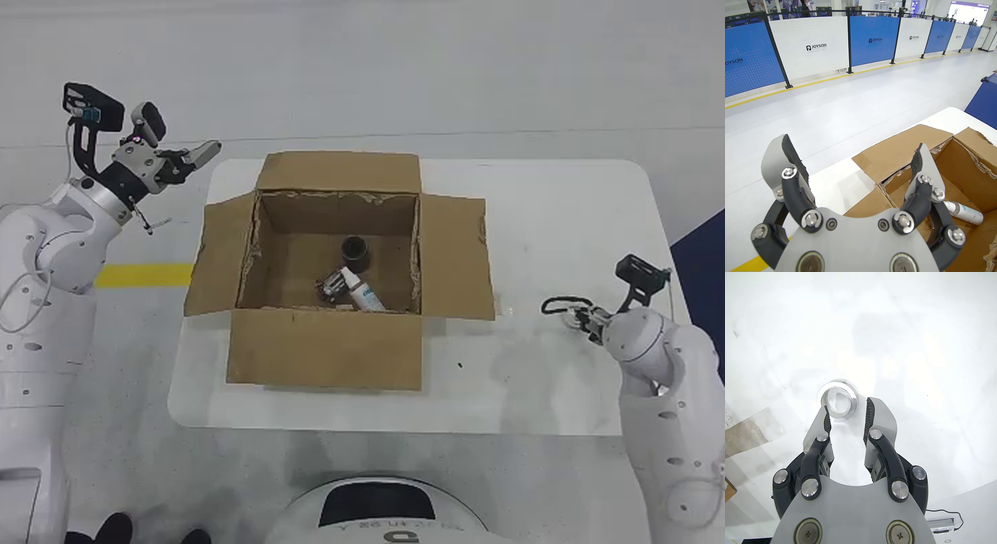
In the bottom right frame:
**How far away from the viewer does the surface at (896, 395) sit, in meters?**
Roughly 0.151 m

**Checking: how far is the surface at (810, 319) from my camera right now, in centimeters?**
Roughly 13.5 cm

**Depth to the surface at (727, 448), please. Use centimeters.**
Roughly 21.4 cm

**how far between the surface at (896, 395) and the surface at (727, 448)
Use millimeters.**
Roughly 311 mm

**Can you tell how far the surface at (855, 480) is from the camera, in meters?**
Roughly 0.198 m

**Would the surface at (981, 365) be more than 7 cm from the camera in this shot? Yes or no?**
Yes

